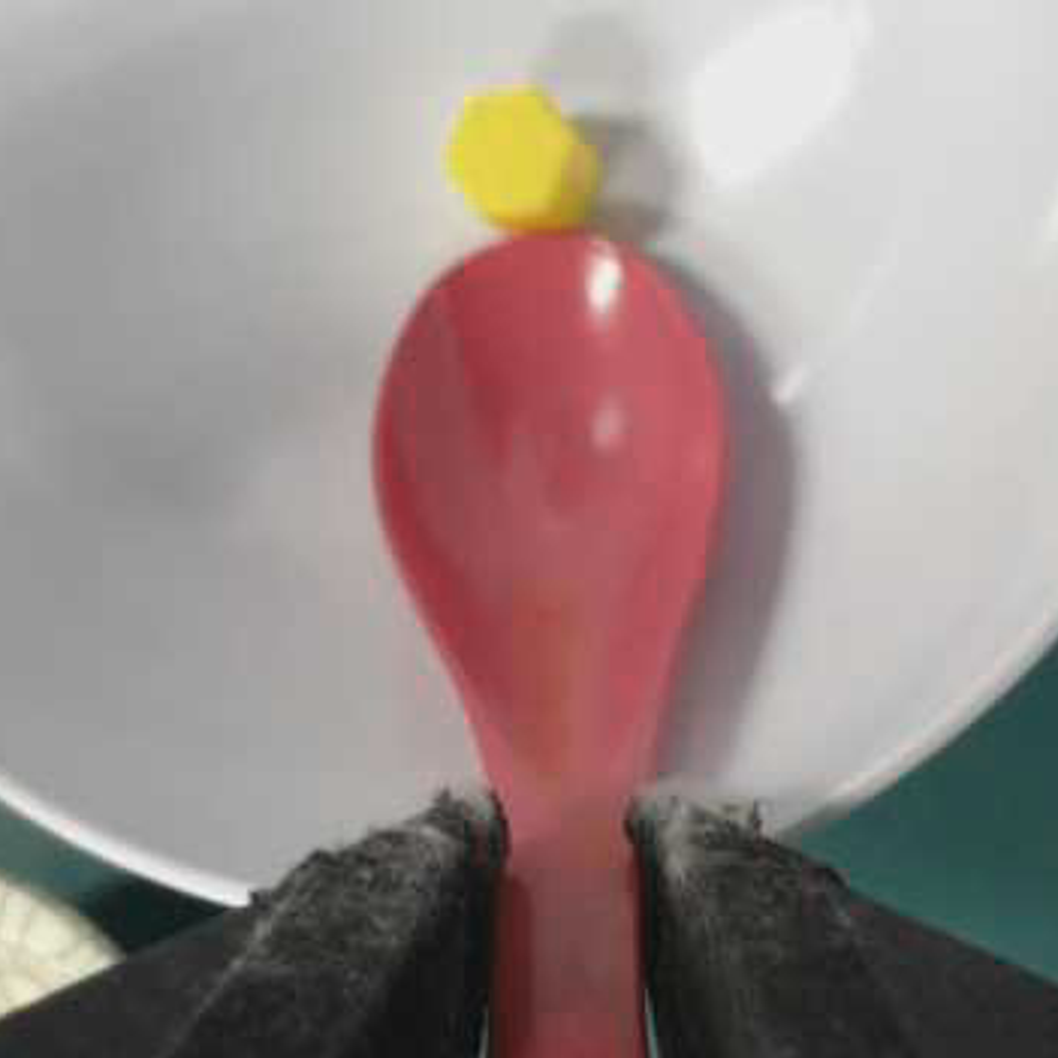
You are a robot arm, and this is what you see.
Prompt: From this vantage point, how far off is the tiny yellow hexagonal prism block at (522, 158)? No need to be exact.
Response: Roughly 20 cm from the viewpoint.

